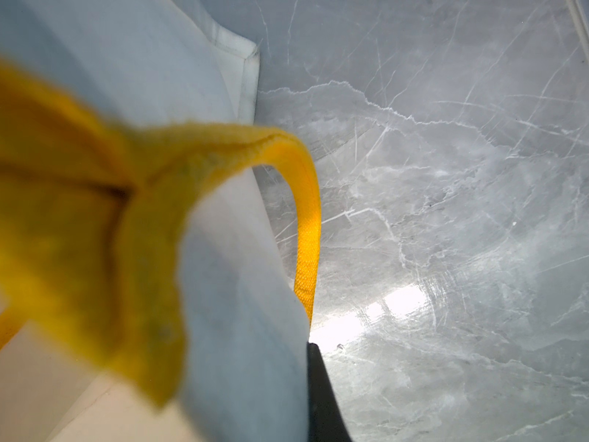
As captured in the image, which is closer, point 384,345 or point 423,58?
point 423,58

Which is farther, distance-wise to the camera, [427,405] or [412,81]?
[427,405]

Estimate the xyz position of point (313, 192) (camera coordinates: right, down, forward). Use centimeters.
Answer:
(1.7, -2.5, 22.4)

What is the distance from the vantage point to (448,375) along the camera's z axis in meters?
0.23

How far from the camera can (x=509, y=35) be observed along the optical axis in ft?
0.63

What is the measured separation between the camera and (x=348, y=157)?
218 millimetres

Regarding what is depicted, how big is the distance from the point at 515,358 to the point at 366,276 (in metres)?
0.15

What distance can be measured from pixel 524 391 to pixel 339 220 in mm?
230

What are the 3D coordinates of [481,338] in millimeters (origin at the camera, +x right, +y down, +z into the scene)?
(174, 102, 225)

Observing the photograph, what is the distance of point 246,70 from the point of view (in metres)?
0.21

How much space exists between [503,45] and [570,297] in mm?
212

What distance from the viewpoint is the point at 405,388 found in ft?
0.79

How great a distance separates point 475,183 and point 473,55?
9.8 cm

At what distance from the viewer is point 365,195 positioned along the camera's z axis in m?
0.22

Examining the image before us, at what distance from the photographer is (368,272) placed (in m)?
0.23

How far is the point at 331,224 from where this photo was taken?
8.94 inches

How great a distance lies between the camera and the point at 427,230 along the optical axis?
8.60 inches

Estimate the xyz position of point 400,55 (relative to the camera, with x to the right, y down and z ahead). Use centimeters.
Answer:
(9.0, -13.0, 20.3)

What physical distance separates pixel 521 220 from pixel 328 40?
0.22 m

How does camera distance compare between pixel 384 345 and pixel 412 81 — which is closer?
pixel 412 81

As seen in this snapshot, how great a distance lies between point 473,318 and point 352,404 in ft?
0.46
